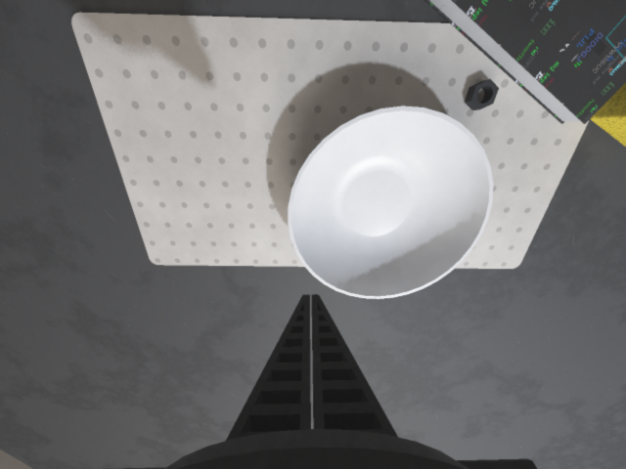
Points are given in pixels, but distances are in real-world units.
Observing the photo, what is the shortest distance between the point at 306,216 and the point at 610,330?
1.525ft

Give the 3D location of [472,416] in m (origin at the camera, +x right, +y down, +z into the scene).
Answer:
(0.288, 0.328, 0.419)

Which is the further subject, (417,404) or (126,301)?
(417,404)

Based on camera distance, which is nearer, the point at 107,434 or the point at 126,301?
the point at 126,301

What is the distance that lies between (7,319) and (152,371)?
192mm

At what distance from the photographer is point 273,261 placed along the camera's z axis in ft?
0.89

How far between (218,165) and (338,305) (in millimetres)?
217

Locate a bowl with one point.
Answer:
[390, 202]

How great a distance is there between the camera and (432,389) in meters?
0.38

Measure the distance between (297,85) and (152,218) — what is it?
0.648ft

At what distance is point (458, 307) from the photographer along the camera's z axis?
1.007 ft

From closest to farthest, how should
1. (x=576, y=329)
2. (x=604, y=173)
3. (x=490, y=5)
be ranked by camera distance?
1. (x=490, y=5)
2. (x=604, y=173)
3. (x=576, y=329)

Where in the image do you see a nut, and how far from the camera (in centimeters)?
(487, 98), 19.6 centimeters

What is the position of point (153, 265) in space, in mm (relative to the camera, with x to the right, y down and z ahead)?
(-188, 36, 274)

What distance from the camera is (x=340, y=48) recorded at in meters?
0.18

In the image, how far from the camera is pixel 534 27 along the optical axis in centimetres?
16.5

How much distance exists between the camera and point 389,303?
0.30 m

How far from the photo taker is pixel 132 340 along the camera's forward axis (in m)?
0.33

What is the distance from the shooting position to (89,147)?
0.22 metres
